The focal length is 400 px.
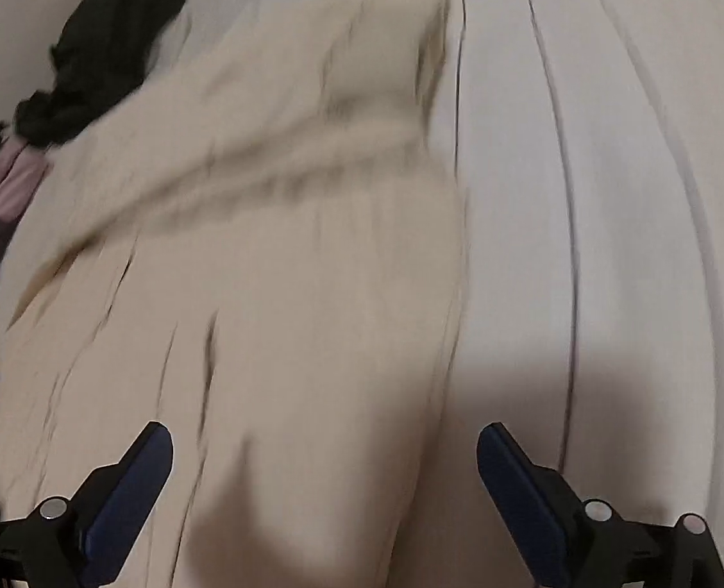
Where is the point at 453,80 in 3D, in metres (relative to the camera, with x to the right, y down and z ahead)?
(0.059, -0.132, 0.215)

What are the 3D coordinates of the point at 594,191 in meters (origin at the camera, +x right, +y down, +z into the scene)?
(0.103, -0.046, 0.148)

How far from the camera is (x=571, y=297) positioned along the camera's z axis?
0.457 ft

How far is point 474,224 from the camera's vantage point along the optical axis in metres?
0.171

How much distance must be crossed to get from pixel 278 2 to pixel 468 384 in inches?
24.44

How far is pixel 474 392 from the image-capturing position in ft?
0.476

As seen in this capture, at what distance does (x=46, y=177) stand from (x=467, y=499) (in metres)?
0.766

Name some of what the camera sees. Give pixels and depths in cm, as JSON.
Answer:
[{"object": "white sheet", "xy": [644, 188], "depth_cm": 13.8}, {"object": "black garment", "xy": [111, 33], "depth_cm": 56.8}]

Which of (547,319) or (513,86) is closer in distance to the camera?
(547,319)

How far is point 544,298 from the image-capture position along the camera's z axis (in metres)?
0.144

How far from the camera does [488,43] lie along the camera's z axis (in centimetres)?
21.2

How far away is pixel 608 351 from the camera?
0.127m

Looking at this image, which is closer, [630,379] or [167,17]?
[630,379]

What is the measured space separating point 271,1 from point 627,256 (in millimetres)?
642

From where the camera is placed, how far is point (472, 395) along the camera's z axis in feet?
0.476

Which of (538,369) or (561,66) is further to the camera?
(561,66)

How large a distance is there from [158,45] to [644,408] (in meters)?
0.985

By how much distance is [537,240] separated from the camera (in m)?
0.153
